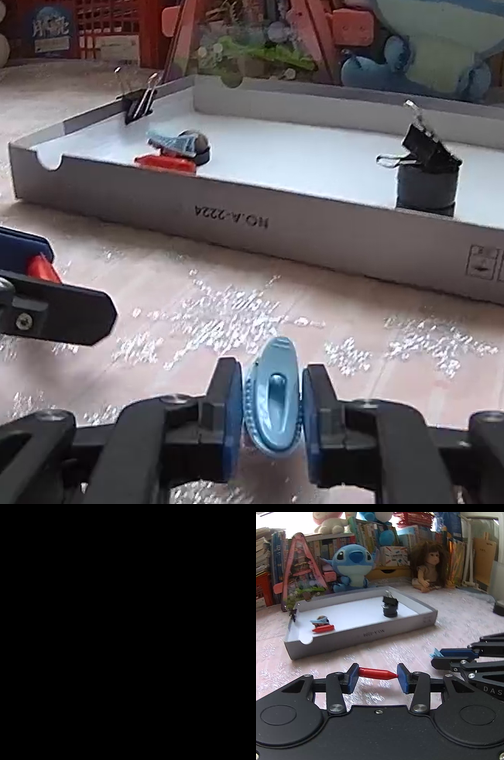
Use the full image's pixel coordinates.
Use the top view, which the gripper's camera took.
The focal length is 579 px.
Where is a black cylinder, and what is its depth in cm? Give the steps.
Pixel: (426, 191)
Endpoints: (396, 188), (456, 191)
Size in pixels = √((456 − 396)² + (191 − 188)²) = 60 px
Actual size ≈ 3.3 cm
Depth = focal length × actual size ÷ size in pixels = 579 × 3.3 ÷ 60 = 31.8 cm
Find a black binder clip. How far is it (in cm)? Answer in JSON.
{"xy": [138, 101], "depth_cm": 42.0}
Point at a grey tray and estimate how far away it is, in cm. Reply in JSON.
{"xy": [432, 270], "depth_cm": 23.9}
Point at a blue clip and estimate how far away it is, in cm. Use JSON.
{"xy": [273, 407], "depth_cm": 12.8}
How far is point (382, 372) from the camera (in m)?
0.199
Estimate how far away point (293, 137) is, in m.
0.434
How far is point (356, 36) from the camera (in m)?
0.517
